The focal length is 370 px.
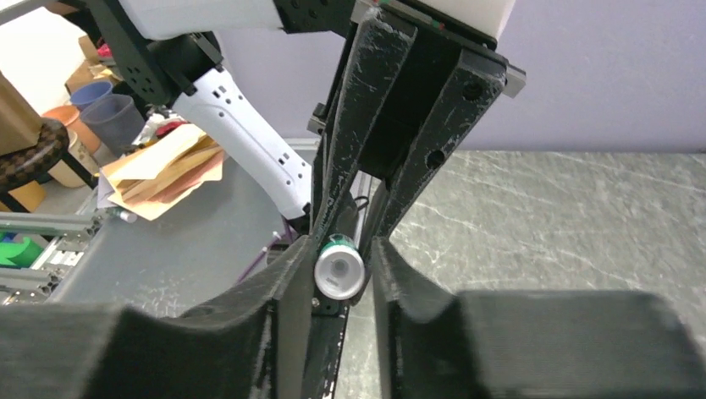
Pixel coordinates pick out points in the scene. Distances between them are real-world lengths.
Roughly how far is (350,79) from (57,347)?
13.7 cm

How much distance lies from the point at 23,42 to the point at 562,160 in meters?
3.087

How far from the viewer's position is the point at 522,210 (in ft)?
2.009

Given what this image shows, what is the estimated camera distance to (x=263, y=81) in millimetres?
716

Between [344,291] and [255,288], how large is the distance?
0.059 meters

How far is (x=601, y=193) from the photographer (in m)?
0.614

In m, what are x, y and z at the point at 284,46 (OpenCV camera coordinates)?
(-0.123, -0.273, 0.653)

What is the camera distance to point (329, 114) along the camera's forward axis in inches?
7.53

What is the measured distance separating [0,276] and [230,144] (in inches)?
21.51

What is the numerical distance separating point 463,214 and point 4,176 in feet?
4.377

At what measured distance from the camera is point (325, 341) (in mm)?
507

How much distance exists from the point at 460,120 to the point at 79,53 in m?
3.468

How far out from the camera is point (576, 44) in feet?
1.855

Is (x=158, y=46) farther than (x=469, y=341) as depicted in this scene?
Yes

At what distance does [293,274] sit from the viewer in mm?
101

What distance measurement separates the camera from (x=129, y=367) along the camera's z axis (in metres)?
0.034

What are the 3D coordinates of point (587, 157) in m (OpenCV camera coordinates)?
(0.437, -0.078, 0.671)

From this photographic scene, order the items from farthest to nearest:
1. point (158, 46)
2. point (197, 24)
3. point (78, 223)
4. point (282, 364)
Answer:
point (78, 223), point (158, 46), point (197, 24), point (282, 364)

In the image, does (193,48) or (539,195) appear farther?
(539,195)

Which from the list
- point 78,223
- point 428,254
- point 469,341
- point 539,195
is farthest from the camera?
point 78,223

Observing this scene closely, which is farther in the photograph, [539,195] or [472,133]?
[472,133]

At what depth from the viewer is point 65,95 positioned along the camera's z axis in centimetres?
254.1

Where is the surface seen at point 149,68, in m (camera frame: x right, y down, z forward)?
(-0.200, -0.129, 0.362)
